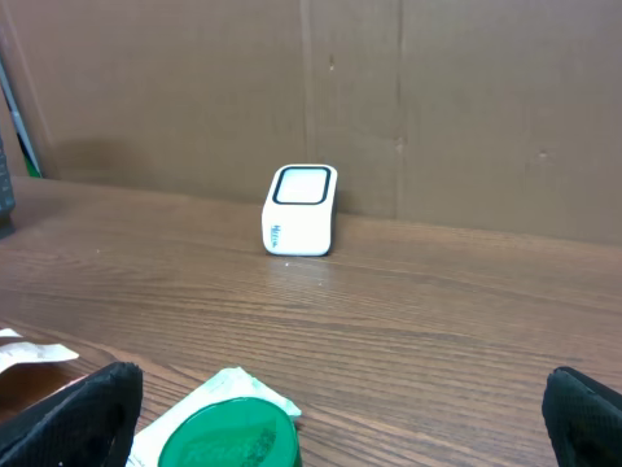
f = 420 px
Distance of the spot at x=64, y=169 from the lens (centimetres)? 96.3 cm
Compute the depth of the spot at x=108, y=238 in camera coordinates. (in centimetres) 64.4 cm
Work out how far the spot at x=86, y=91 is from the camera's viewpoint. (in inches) 32.9 in
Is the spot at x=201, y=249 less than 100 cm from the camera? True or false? true
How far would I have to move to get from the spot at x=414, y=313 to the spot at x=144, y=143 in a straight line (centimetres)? 63.3 cm
